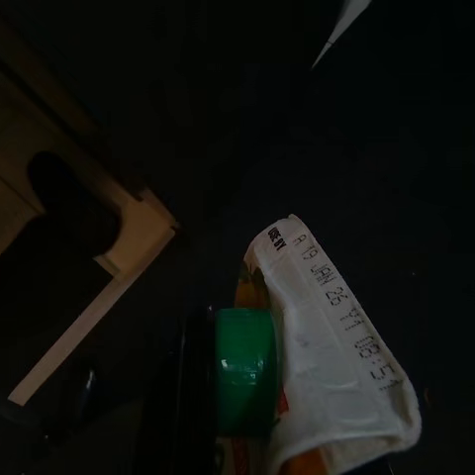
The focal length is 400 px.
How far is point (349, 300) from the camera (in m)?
0.076
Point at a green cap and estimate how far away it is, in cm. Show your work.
Location: (247, 375)
Edge pixels: (246, 309), (246, 435)
Size in the image = 435 - 309 = 126 px
Real size ≈ 2.5 cm
Depth = focal length · real size / size in the image = 400 · 2.5 / 126 = 7.9 cm
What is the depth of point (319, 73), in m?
0.705
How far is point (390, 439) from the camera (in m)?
0.060
